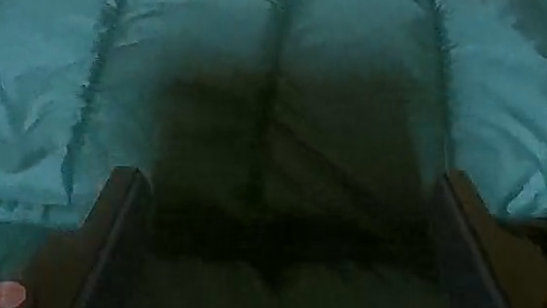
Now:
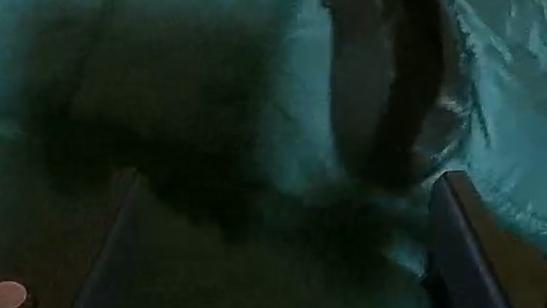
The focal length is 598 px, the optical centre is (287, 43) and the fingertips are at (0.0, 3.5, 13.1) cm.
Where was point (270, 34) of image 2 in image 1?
[268, 53]
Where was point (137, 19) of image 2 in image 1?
[127, 79]
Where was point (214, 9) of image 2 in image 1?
[203, 47]
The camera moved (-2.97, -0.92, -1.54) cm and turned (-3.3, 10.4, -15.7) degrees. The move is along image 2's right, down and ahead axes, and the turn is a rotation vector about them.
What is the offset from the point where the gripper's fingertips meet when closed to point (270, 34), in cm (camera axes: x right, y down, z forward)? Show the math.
In image 1: (268, 53)
Lens distortion: small
With the camera's turn undone = (268, 53) rotated by (3.3, -10.4, 15.7) degrees = (161, -2)
Shift in x = 161 − 270 = -109 px
Pixels from centre = 161 − 287 = -126 px
Depth = (focal length × move right − pixels from centre × move ahead) ÷ shift = (598 × (-2.97) − (-126) × (-1.54)) ÷ (-109) = (-1776.06 − 194.04) ÷ (-109) = -1970.1 ÷ (-109) = 18.1 cm
Right of the camera = (x − centre x) × depth ÷ focal length = (270 − 287) × 18.1 ÷ 598 = -0.5 cm
Down from the camera = (y − centre y) × depth ÷ focal length = (34 − 43) × 18.1 ÷ 598 = -0.3 cm
Offset = (right, down, depth) − fingertips = (-0.5, -0.3, 18.1) − (0.0, 3.5, 13.1) = (-0.5, -3.8, 5.0) cm
Would the fingertips close on that exact spot? no
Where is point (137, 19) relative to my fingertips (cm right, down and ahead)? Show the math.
In image 1: (127, 79)
Lens distortion: small
With the camera's turn undone = (127, 79) rotated by (3.3, -10.4, 15.7) degrees = (5, -17)
Shift in x = 5 − 137 = -132 px
Pixels from centre = 5 − 287 = -282 px
Depth = (focal length × move right − pixels from centre × move ahead) ÷ shift = (598 × (-2.97) − (-282) × (-1.54)) ÷ (-132) = (-1776.06 − 434.28) ÷ (-132) = -2210.34 ÷ (-132) = 16.7 cm
Right of the camera = (x − centre x) × depth ÷ focal length = (137 − 287) × 16.7 ÷ 598 = -4.2 cm
Down from the camera = (y − centre y) × depth ÷ focal length = (19 − 43) × 16.7 ÷ 598 = -0.7 cm
Offset = (right, down, depth) − fingertips = (-4.2, -0.7, 16.7) − (0.0, 3.5, 13.1) = (-4.2, -4.2, 3.6) cm
Would the fingertips close on that exact spot? no
